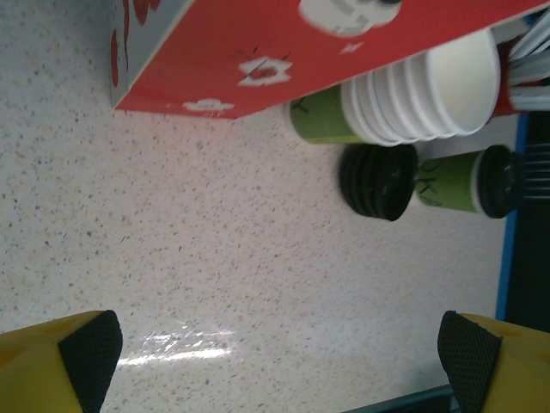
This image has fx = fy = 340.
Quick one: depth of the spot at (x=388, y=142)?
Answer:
27.6 centimeters.
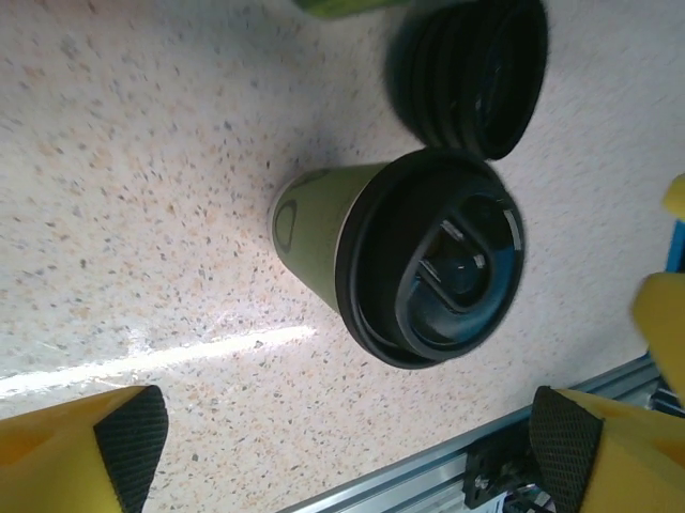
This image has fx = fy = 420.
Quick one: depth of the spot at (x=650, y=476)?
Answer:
6.1 centimeters.
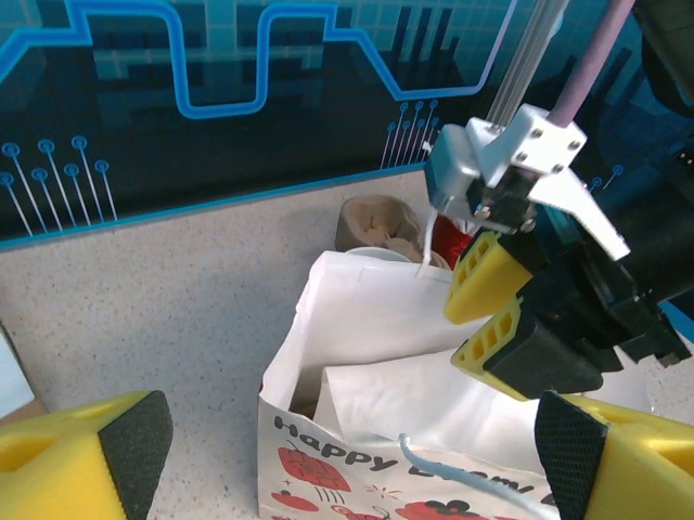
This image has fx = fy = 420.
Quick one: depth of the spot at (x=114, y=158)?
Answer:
58.5 centimeters.
